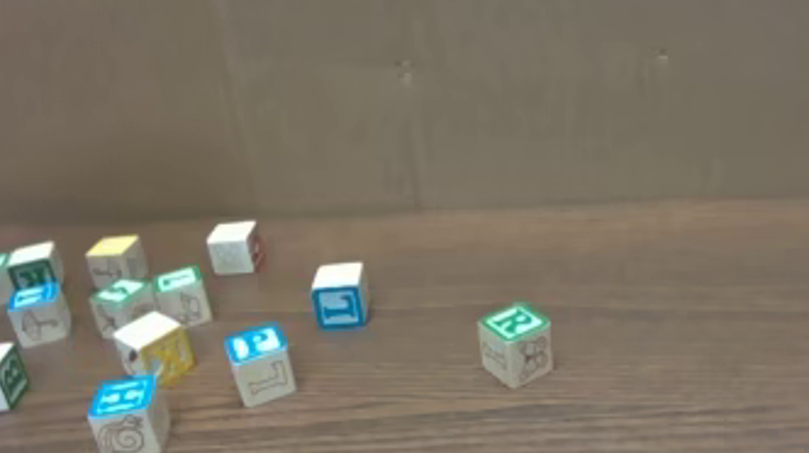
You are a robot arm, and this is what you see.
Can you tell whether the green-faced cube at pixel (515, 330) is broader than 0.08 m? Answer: no
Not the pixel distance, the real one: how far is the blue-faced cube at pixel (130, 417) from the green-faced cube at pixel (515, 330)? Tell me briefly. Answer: Roughly 0.199 m in a straight line.
